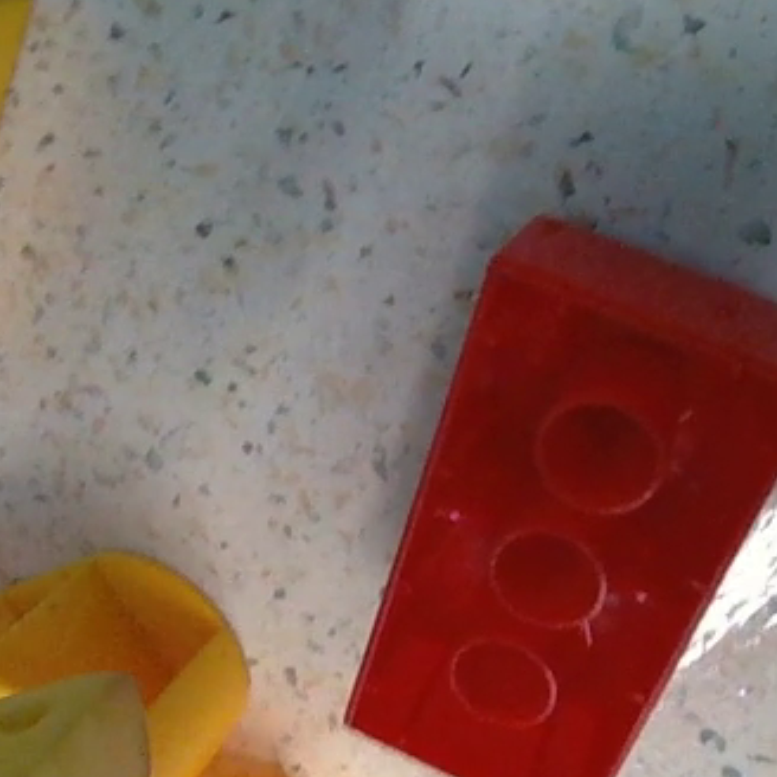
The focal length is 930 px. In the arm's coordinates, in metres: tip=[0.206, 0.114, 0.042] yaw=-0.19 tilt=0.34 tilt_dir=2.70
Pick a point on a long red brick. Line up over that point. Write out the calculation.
Long red brick: pixel (591, 522)
Where the gripper would land: (502, 645)
Offset right in the picture ≈ 0.010 m
Offset up in the picture ≈ 0.018 m
Picture right, in the arm's axes = (cos(yaw), sin(yaw)) = (cos(-0.19), sin(-0.19)) = (0.982, -0.189)
Picture up, in the arm's axes = (-sin(yaw), cos(yaw)) = (0.189, 0.982)
Move = offset right · picture right + offset up · picture up = 0.010 · (0.982, -0.189) + 0.018 · (0.189, 0.982) = (0.013, 0.016) m
New position = tip + move = (0.206, 0.114) + (0.013, 0.016) = (0.219, 0.130) m
Distance to move = √(0.013² + 0.016²) = 0.021 m
Lined up before moving (within 0.02 m)? 0.021 ≥ 0.02, so no
